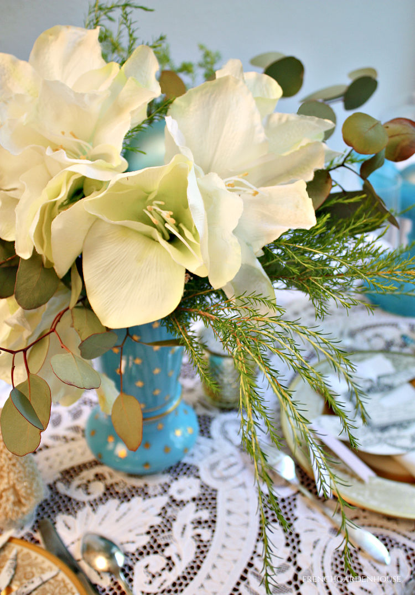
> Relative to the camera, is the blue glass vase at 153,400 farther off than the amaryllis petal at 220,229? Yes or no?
yes
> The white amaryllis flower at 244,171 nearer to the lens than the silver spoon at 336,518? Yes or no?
yes
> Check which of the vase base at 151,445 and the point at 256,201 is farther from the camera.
the vase base at 151,445
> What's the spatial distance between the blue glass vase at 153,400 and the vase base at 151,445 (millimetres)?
about 46 millimetres
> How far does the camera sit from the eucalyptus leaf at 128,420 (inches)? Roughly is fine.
about 17 inches
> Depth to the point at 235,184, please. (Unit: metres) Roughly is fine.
about 0.43 metres
